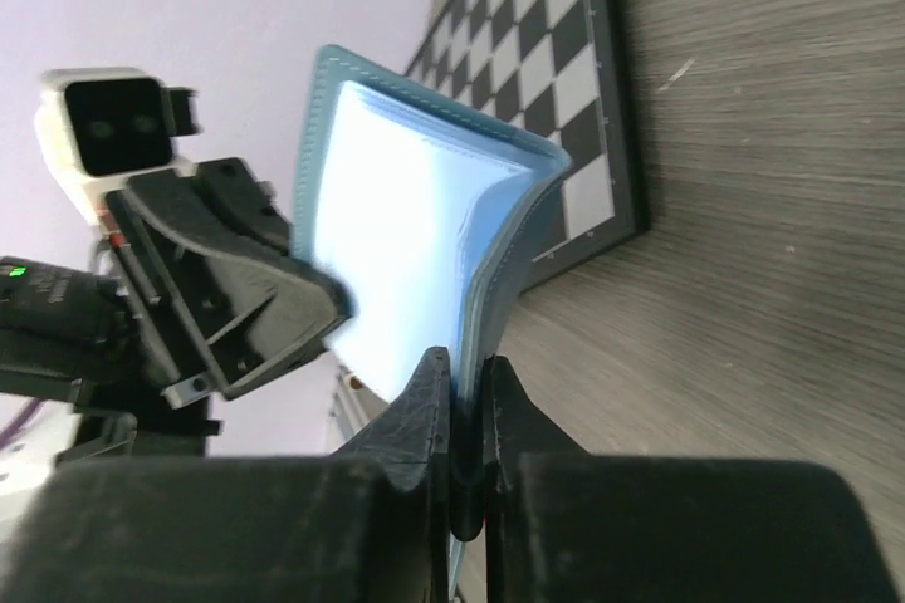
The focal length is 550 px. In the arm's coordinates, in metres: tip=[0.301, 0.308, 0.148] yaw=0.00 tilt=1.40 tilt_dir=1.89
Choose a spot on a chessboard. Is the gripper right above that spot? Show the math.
Chessboard: at (521, 57)
Spot straight below the gripper: (773, 400)
Error right in the image ≈ -0.115 m
Error up in the image ≈ 0.246 m
Image right, in the arm's axes = (cos(yaw), sin(yaw)) = (cos(0.00), sin(0.00)) = (1.000, 0.000)
Image up, in the arm's axes = (-sin(yaw), cos(yaw)) = (0.000, 1.000)
Move = error right * image right + error up * image up = -0.115 * (1.000, 0.000) + 0.246 * (0.000, 1.000) = (-0.115, 0.246) m
Target = tip + move = (0.301, 0.308) + (-0.115, 0.246) = (0.186, 0.554) m
Length of the move = sqrt((-0.115)^2 + 0.246^2) = 0.272 m
Lined up (within 0.02 m)? 0.272 >= 0.02, so no
